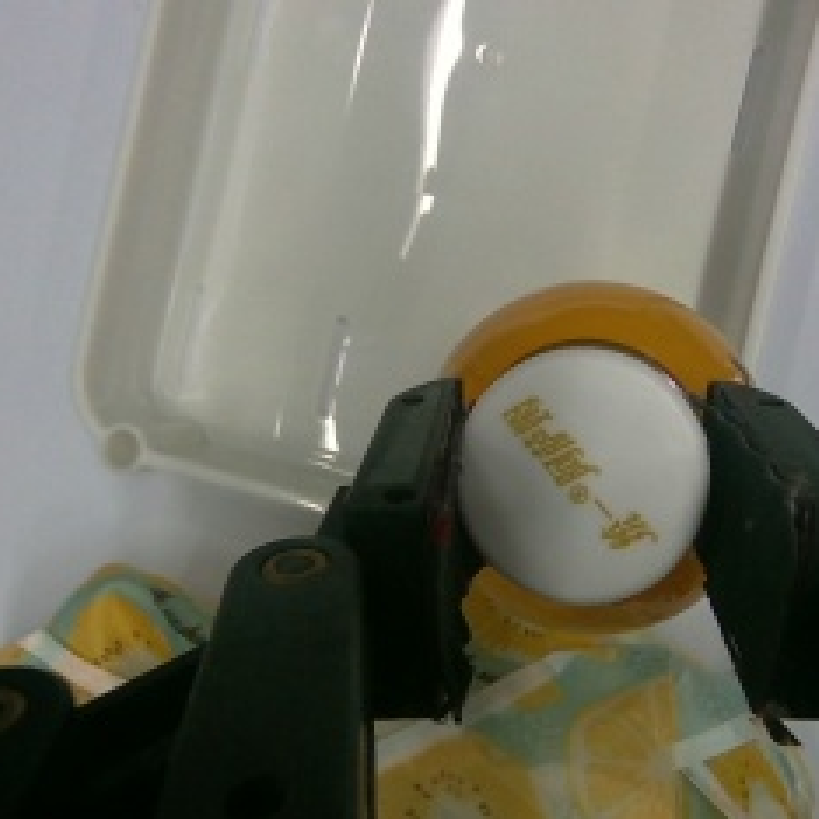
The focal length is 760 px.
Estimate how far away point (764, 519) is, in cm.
8.2
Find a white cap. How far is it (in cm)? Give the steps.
Location: (582, 484)
Edge pixels: (584, 348), (584, 603)
Span in pixels = 603 − 348 = 255 px
Real span ≈ 3.2 cm
Depth = focal length × real span ÷ span in pixels = 760 × 3.2 ÷ 255 = 9.5 cm
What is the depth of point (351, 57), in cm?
26.5
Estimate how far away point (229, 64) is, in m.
0.267
